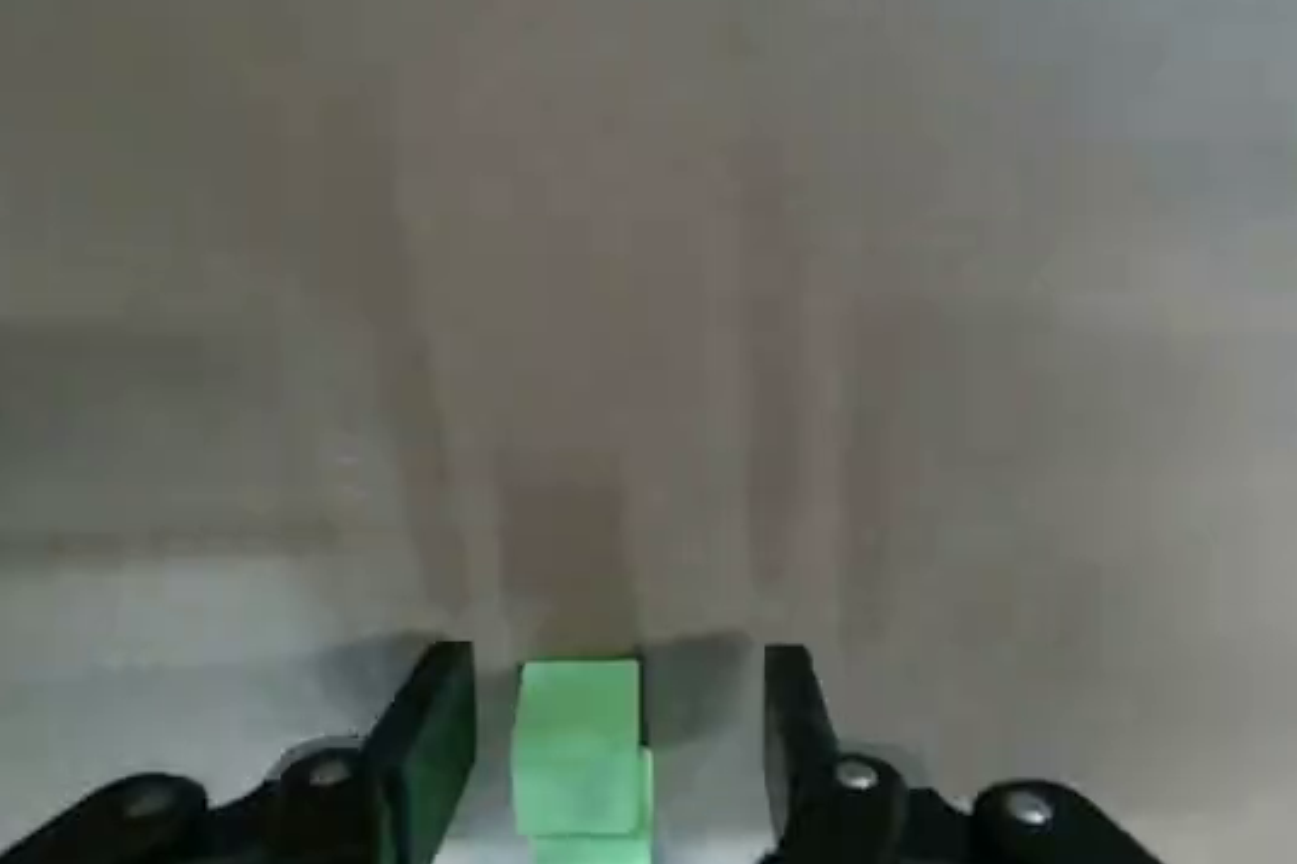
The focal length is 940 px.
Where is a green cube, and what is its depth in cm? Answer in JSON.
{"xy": [579, 707], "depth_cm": 14.5}
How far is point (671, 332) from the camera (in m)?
0.139
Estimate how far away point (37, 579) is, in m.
0.149
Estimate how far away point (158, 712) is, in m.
0.160
